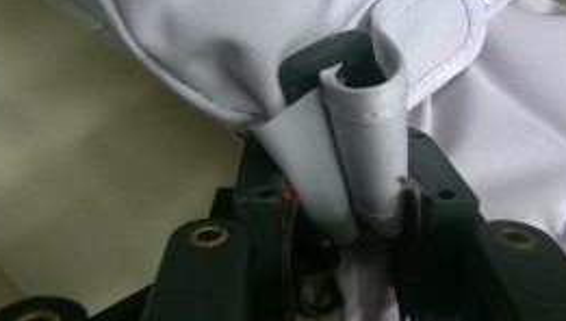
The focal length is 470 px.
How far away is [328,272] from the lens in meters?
0.091

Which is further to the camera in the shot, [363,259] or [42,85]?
[42,85]

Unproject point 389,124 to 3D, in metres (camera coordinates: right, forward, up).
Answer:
(0.017, 0.075, 0.006)

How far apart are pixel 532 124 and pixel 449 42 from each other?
3.3 centimetres

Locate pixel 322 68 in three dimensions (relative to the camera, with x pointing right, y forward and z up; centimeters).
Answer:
(0.7, 7.8, 1.5)

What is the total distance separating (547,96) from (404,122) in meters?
0.057

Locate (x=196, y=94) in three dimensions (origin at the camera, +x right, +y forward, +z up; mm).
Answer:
(-16, 85, 12)

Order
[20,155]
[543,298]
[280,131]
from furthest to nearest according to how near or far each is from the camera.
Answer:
[20,155] > [280,131] > [543,298]

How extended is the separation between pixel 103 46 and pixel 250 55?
102mm

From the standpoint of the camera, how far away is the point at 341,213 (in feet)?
0.283

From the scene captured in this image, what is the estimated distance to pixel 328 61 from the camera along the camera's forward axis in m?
0.078

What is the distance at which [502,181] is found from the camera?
0.100m

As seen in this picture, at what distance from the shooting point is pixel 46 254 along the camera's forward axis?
0.147m

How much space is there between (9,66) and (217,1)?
4.18 inches

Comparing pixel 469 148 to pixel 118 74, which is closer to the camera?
pixel 469 148

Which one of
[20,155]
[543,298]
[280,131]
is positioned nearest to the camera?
[543,298]

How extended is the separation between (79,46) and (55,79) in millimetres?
14

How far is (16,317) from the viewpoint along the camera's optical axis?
0.199ft

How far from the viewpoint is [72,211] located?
15.1cm

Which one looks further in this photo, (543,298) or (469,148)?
(469,148)

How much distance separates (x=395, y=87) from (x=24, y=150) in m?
0.124

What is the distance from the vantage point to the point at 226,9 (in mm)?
76

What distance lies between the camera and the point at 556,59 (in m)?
0.115
